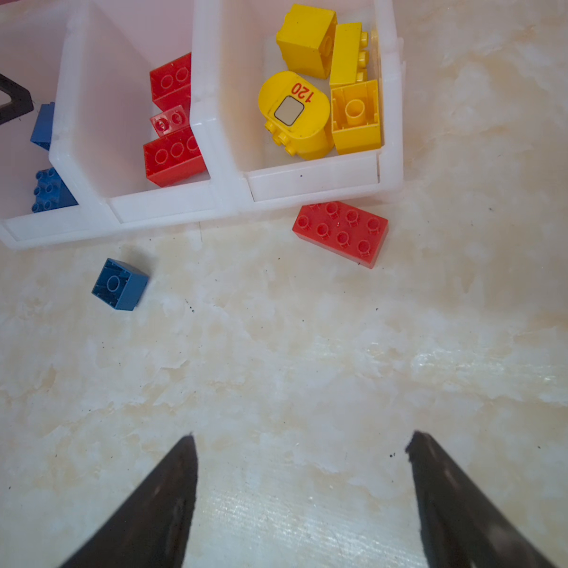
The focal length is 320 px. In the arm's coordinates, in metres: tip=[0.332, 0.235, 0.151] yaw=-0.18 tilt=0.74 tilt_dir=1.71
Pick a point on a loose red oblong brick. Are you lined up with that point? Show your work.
Loose red oblong brick: at (341, 235)
Going straight down, the gripper lands at: (355, 400)
Gap right in the picture ≈ -0.004 m
Gap up in the picture ≈ 0.107 m
Picture right, in the arm's axes = (cos(yaw), sin(yaw)) = (cos(-0.18), sin(-0.18)) = (0.984, -0.179)
Picture up, in the arm's axes = (-sin(yaw), cos(yaw)) = (0.179, 0.984)
Move = gap right × picture right + gap up × picture up = -0.004 × (0.984, -0.179) + 0.107 × (0.179, 0.984) = (0.015, 0.106) m
New position = tip + move = (0.332, 0.235) + (0.015, 0.106) = (0.347, 0.341) m
Distance to move = √(0.015² + 0.106²) = 0.107 m
Lined up (within 0.02 m)? 0.107 ≥ 0.02, so no
